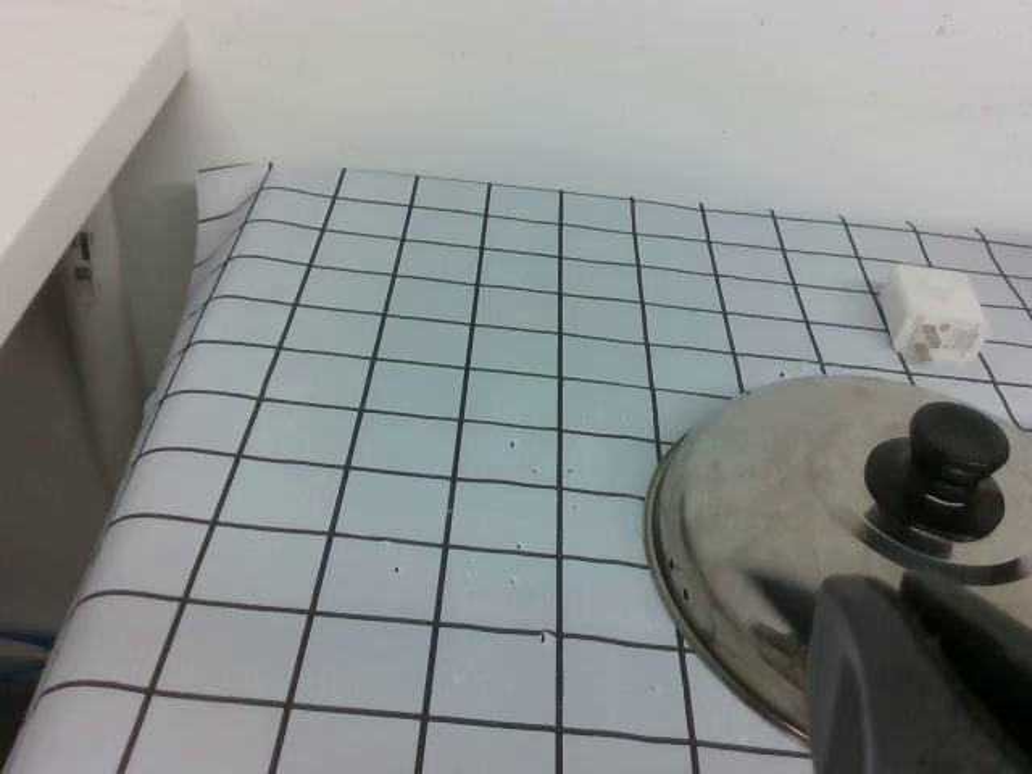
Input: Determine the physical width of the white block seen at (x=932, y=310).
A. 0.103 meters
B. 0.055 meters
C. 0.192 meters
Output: B
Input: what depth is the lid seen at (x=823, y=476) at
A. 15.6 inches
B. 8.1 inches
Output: A
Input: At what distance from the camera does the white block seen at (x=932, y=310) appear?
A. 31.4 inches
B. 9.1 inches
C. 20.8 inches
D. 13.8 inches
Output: C
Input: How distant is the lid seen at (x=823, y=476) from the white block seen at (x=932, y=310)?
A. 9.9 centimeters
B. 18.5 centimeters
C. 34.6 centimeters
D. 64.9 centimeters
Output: B
